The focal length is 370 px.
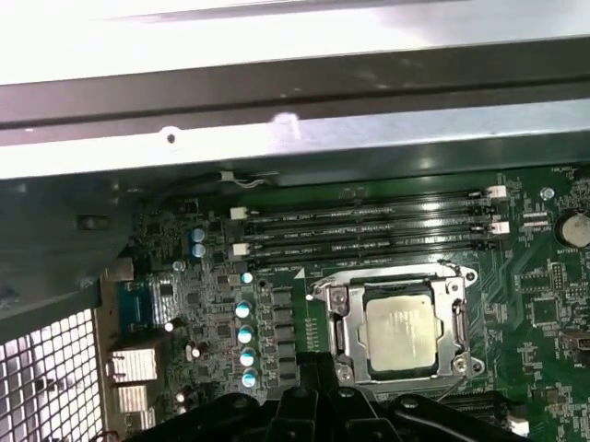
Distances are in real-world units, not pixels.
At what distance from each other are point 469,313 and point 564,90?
0.18m

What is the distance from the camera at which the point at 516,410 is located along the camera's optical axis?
0.669 ft

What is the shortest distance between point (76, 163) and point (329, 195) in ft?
0.53

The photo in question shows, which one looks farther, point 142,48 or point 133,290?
point 133,290

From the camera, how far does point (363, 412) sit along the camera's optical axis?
9.6 cm

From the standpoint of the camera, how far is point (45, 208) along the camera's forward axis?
11.4cm

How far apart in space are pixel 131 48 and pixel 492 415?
10.13 inches

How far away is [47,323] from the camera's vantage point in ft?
0.49

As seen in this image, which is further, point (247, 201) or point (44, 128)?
point (247, 201)

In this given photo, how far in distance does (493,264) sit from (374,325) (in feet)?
0.27

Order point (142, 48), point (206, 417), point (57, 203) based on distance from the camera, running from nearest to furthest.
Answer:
point (142, 48) → point (206, 417) → point (57, 203)

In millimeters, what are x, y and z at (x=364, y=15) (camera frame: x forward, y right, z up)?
(71, 14, 41)

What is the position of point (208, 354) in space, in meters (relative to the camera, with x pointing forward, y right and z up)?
(0.221, -0.051, -0.079)

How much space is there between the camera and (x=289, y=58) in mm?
71

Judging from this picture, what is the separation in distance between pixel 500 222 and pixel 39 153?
214 millimetres

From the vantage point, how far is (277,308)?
218 millimetres

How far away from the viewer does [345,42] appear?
7.1 cm

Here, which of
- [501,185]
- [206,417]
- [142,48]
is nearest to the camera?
[142,48]

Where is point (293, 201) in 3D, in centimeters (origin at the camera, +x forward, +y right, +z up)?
(22.1, 0.0, 1.4)

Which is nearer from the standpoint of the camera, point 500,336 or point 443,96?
point 443,96

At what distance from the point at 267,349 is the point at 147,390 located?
7.0 cm

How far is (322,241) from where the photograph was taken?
0.22 meters

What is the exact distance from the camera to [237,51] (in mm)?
71
